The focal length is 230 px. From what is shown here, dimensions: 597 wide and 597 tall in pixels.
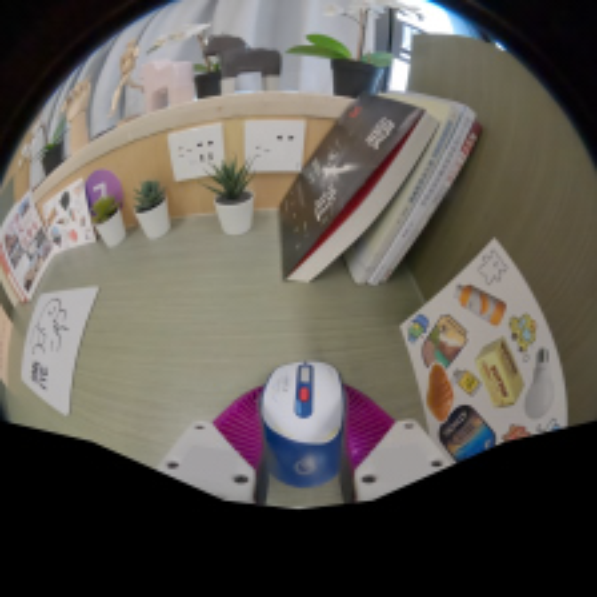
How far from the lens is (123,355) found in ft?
0.798

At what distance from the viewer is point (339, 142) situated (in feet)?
0.938

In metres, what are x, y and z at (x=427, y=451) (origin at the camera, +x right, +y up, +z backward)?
(0.052, -0.062, -0.067)

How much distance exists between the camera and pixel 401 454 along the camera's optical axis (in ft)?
0.228

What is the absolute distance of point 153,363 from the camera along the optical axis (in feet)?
0.801

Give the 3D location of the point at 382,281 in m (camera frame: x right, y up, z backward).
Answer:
(0.128, 0.026, -0.343)

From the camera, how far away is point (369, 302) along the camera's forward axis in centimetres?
32.8

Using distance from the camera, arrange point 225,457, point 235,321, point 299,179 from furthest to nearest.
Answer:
point 299,179
point 235,321
point 225,457

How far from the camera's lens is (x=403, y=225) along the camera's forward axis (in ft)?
0.849

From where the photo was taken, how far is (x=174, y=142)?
0.305 metres

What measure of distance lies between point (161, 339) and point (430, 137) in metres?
0.406

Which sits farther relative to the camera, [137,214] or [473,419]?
[137,214]

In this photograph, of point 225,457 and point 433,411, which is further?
point 433,411

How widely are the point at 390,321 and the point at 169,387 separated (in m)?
0.302

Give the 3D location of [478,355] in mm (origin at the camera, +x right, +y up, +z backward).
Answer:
(186, -60, -182)

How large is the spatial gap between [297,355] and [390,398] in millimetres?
124

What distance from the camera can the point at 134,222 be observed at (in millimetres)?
422

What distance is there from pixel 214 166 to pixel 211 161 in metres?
0.013

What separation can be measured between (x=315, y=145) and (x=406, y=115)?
0.223 metres

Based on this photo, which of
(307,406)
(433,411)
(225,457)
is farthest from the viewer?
(433,411)

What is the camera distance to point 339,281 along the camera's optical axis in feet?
1.145

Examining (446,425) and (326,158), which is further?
(326,158)

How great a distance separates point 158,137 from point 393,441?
513mm
